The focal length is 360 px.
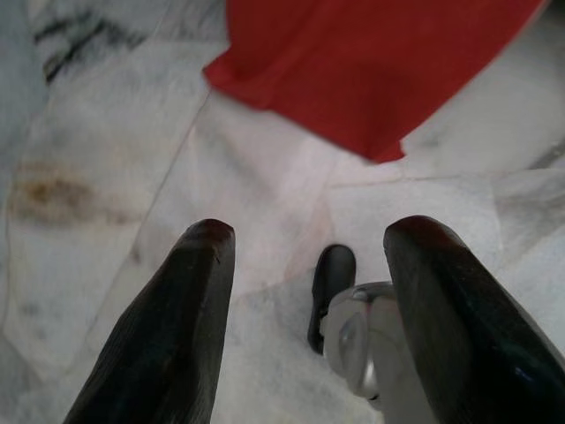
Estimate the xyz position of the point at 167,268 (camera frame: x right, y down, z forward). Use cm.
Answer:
(-2.3, 1.2, 7.2)

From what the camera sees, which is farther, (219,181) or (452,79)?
(219,181)

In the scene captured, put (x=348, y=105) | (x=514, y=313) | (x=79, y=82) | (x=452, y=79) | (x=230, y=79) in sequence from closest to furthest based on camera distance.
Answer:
1. (x=514, y=313)
2. (x=452, y=79)
3. (x=348, y=105)
4. (x=230, y=79)
5. (x=79, y=82)

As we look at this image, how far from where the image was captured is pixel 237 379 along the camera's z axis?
25.19 inches

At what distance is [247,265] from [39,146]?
44.6 centimetres

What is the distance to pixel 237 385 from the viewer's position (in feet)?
2.099

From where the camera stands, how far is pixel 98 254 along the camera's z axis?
656mm

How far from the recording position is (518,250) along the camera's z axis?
0.632m

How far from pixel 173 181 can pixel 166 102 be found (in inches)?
5.74

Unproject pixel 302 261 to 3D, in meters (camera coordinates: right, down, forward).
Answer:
(0.032, 0.092, 0.639)

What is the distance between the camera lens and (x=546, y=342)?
5.7 centimetres

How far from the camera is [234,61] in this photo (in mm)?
562

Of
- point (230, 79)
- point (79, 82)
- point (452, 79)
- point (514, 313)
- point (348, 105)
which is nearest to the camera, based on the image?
point (514, 313)

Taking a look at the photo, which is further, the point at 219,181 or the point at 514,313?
the point at 219,181

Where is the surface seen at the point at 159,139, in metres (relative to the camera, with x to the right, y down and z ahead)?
(-0.228, -0.128, 0.653)

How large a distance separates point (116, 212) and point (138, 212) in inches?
1.63

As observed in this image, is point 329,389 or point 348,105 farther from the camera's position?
point 329,389

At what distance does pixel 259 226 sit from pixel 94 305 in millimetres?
337

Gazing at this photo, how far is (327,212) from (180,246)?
565 mm

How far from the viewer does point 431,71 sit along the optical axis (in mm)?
414

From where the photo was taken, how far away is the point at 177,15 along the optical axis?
65.4cm

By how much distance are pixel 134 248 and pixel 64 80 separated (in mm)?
338

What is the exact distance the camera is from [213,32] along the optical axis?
2.134 feet
